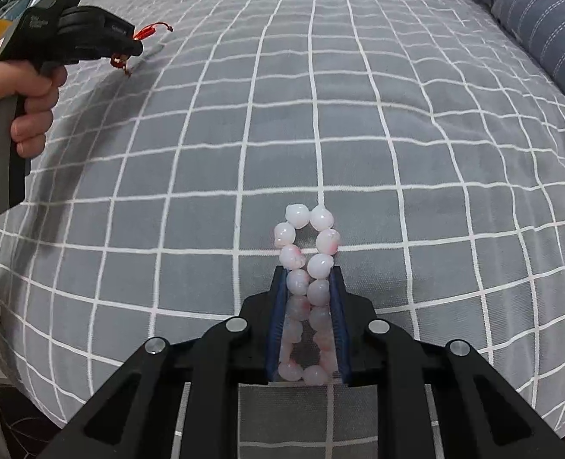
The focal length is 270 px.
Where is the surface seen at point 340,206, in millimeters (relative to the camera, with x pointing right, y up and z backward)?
(34, 14, -153)

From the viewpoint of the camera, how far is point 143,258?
15.3 cm

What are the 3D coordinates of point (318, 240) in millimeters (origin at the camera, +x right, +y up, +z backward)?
(18, -5, -131)

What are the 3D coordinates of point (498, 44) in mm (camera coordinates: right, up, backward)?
(314, 272, -219)

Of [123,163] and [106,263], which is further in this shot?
[123,163]

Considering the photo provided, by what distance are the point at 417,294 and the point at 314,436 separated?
0.320 ft

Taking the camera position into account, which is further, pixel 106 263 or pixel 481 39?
pixel 481 39

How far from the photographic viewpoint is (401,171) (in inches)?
6.16

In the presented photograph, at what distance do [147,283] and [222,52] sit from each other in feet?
0.732

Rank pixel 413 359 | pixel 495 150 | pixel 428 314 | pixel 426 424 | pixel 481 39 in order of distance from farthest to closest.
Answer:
pixel 481 39
pixel 495 150
pixel 428 314
pixel 413 359
pixel 426 424

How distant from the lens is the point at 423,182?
0.501ft

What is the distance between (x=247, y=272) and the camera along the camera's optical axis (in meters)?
0.145

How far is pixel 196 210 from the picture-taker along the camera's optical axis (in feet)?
0.524

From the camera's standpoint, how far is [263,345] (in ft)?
0.248

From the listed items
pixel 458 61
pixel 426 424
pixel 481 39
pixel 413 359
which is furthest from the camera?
pixel 481 39

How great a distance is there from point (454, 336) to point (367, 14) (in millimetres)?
365

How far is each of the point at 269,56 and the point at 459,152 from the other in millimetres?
187

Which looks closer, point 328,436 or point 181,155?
point 328,436

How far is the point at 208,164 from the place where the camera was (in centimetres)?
17.0

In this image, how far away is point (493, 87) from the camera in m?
0.171

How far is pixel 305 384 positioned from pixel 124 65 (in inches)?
13.33

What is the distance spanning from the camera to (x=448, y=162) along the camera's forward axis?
0.511 feet

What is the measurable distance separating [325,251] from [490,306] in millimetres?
112
